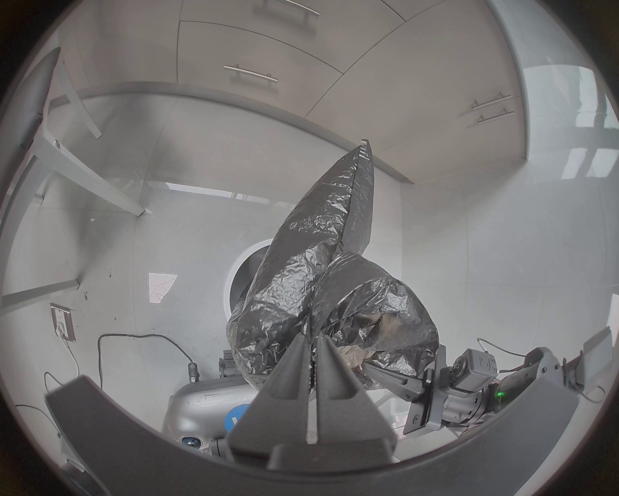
Prompt: Depth-wise, the surface at (255, 230) or the surface at (448, 220): which comes first?
Response: The surface at (255, 230)

Prompt: Tell me by how much the surface at (280, 188) is farther from the camera than the surface at (225, 245).
Response: 9.9 centimetres

Prompt: Does the surface at (212, 377) lie beyond 20 centimetres of the camera?
Response: Yes

Prompt: At what distance from the camera does the surface at (190, 154) appear?
Response: 42.4 centimetres

Prompt: Determine the distance from the surface at (255, 230) to the surface at (225, 245).
Response: 10.9 centimetres

Prompt: From the viewpoint of this shot, is the surface at (394, 121) under 20 centimetres away?
Response: No

